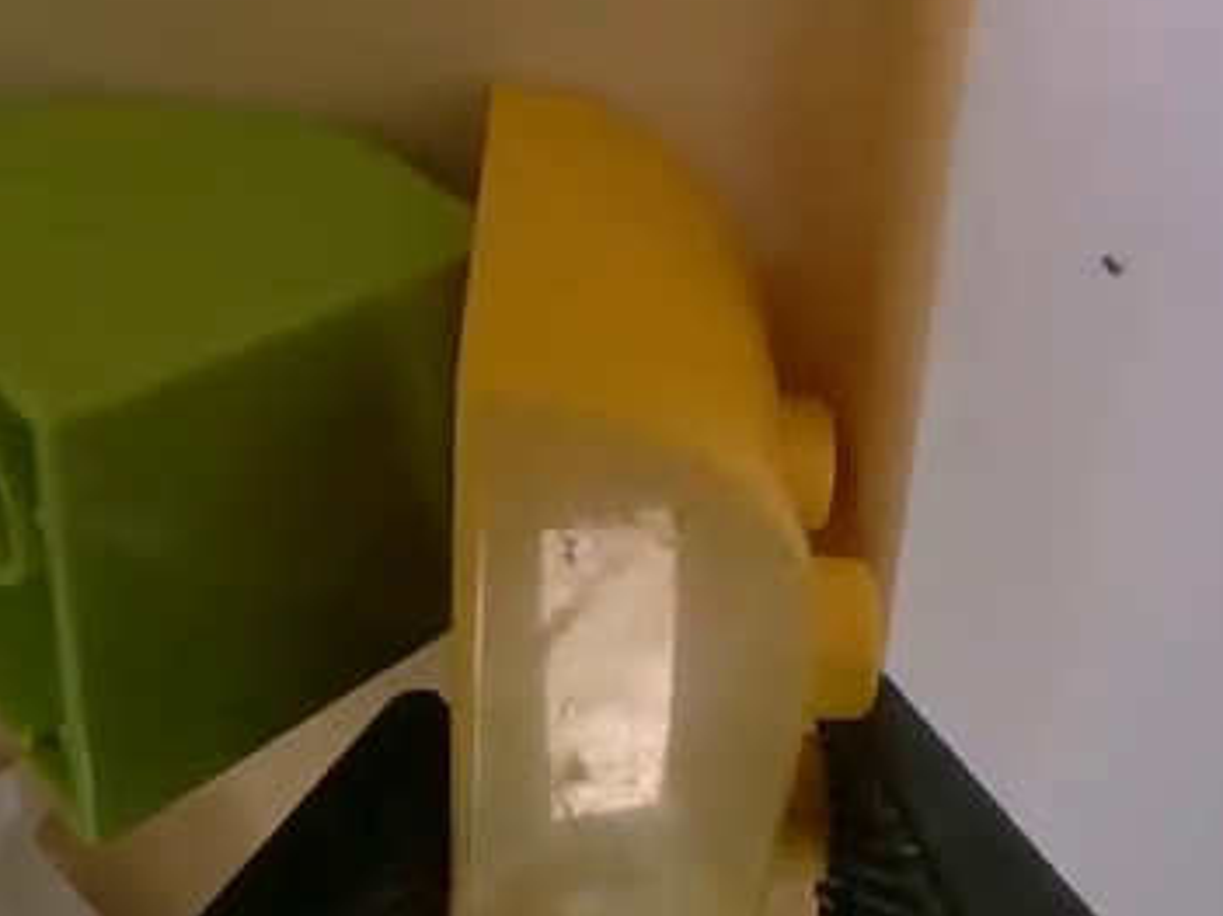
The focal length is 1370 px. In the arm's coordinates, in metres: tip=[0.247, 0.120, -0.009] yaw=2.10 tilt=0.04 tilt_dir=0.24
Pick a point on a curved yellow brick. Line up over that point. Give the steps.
Curved yellow brick: pixel (608, 639)
Going straight down, the gripper lands at: (643, 757)
Offset right in the image ≈ -0.001 m
Offset up in the image ≈ 0.026 m
Image right, in the arm's axes = (cos(yaw), sin(yaw)) = (cos(2.10), sin(2.10)) = (-0.505, 0.863)
Image up, in the arm's axes = (-sin(yaw), cos(yaw)) = (-0.863, -0.505)
Move = offset right × image right + offset up × image up = -0.001 × (-0.505, 0.863) + 0.026 × (-0.863, -0.505) = (-0.022, -0.014) m
New position = tip + move = (0.247, 0.120) + (-0.022, -0.014) = (0.225, 0.106) m
Length of the move = √((-0.022)² + (-0.014)²) = 0.026 m
Lined up before moving (within 0.02 m)? 0.026 ≥ 0.02, so no
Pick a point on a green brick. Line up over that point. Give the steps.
Green brick: pixel (245, 426)
Going straight down, the gripper lands at: (643, 757)
Offset right in the image ≈ -0.020 m
Offset up in the image ≈ 0.036 m
Image right, in the arm's axes = (cos(yaw), sin(yaw)) = (cos(2.10), sin(2.10)) = (-0.505, 0.863)
Image up, in the arm's axes = (-sin(yaw), cos(yaw)) = (-0.863, -0.505)
Move = offset right × image right + offset up × image up = -0.020 × (-0.505, 0.863) + 0.036 × (-0.863, -0.505) = (-0.021, -0.035) m
New position = tip + move = (0.247, 0.120) + (-0.021, -0.035) = (0.226, 0.085) m
Length of the move = √((-0.021)² + (-0.035)²) = 0.041 m
Lined up before moving (within 0.02 m)? 0.041 ≥ 0.02, so no
